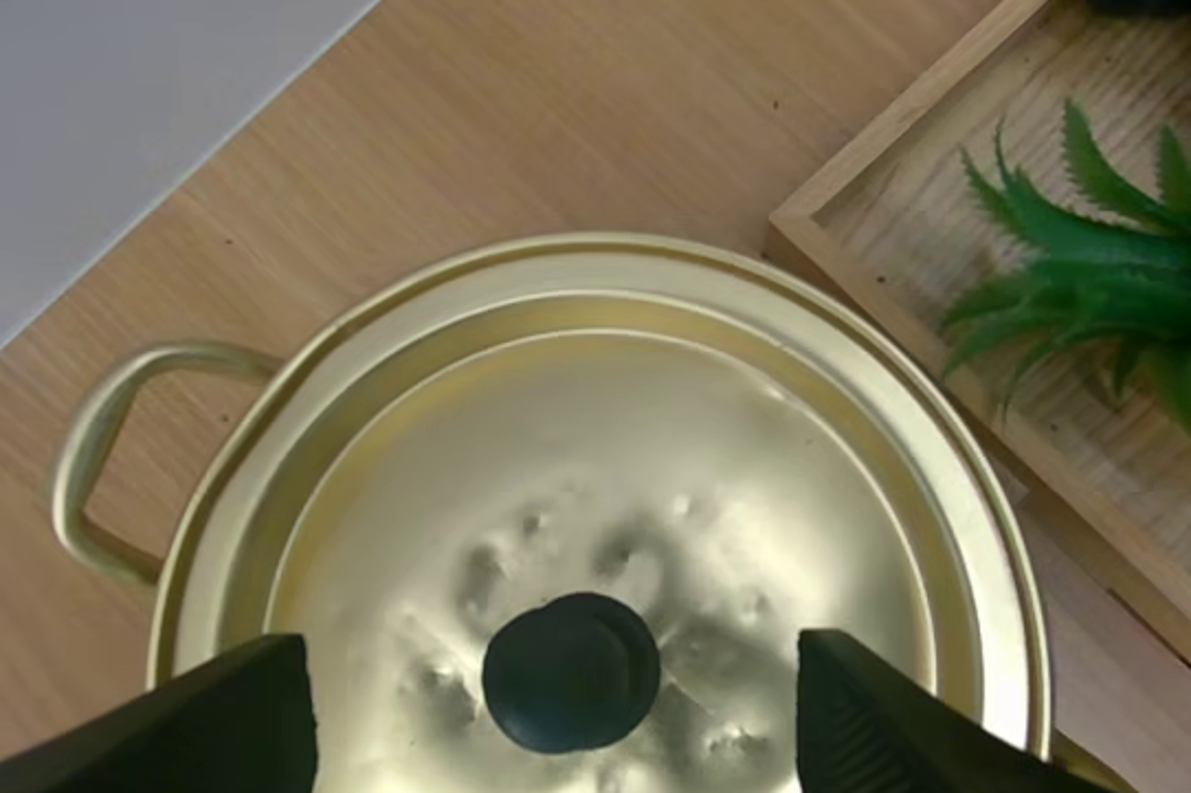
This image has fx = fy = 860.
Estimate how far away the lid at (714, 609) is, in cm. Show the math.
Physical size ≈ 16.7 cm
Opposite edges: (159, 609), (1038, 609)
Size in the image = 1038 - 159 = 879 px
Distance from the camera = focal length × physical size / size in the image = 860 × 16.7 / 879 = 16.3 cm
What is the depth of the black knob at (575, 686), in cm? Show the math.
Physical size ≈ 2.4 cm
Opposite edges: (544, 606), (599, 745)
Size in the image = √((599 - 544)² + (745 - 606)²) = 149 px
Distance from the camera = focal length × physical size / size in the image = 860 × 2.4 / 149 = 13.9 cm
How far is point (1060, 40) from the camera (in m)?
0.237
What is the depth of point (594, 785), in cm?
15.5
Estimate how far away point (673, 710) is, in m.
0.156
